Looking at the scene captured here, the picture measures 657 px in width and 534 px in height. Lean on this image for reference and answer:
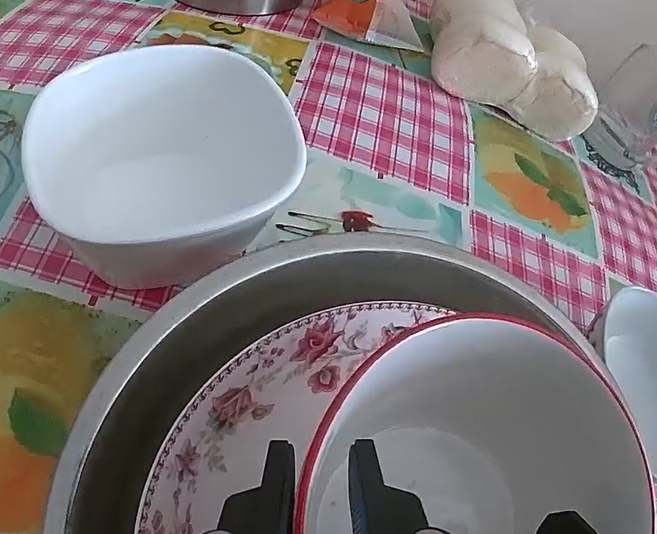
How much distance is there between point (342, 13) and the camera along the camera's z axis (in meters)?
0.32

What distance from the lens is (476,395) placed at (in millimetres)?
140

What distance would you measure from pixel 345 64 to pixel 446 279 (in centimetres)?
21.9

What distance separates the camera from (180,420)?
122 mm

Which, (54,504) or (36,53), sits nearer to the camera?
(54,504)

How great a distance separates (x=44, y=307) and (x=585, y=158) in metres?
0.44

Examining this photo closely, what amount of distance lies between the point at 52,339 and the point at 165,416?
0.289 ft

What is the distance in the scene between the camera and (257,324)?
146 mm

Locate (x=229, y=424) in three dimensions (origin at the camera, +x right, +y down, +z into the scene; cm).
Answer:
(-3.1, 4.9, 13.7)

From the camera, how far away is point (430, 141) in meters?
0.30

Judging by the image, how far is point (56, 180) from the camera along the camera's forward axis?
0.16 metres

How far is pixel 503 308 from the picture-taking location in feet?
0.58

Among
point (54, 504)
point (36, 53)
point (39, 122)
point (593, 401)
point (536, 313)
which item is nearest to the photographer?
point (54, 504)

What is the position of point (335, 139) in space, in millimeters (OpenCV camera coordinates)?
(4, -79, 278)

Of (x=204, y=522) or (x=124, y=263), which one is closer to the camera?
(x=204, y=522)

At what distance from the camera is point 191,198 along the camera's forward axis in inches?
8.83

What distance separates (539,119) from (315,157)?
210 millimetres

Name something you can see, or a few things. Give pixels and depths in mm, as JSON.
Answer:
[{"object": "round white bowl", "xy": [656, 383], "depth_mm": 229}, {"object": "red-rimmed white bowl", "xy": [477, 420], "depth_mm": 145}, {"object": "squarish white bowl", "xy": [161, 157], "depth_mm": 229}, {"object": "grey metal pan", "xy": [318, 263], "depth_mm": 161}, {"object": "floral plate", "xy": [236, 398], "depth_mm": 138}]
